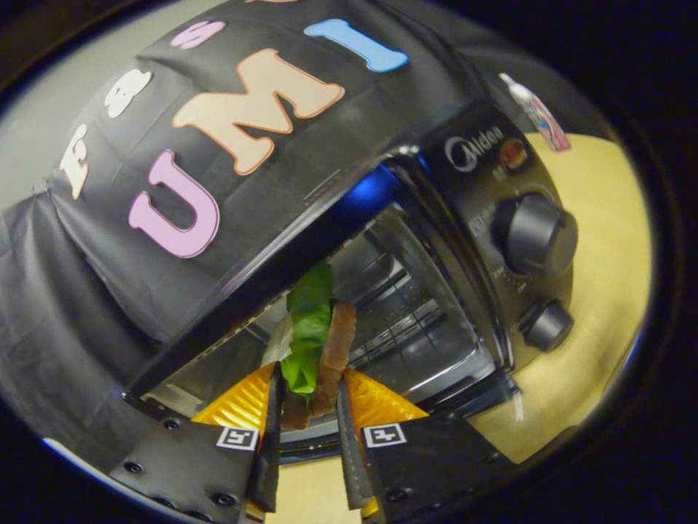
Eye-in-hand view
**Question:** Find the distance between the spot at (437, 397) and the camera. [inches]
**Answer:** approximately 6 in

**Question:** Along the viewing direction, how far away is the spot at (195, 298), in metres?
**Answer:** approximately 0.64 m

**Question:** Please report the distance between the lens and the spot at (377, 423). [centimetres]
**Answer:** approximately 7 cm

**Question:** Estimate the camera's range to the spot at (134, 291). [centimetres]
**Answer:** approximately 59 cm

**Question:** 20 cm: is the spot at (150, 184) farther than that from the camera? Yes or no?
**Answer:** yes

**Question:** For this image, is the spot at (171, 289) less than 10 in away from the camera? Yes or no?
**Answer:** no

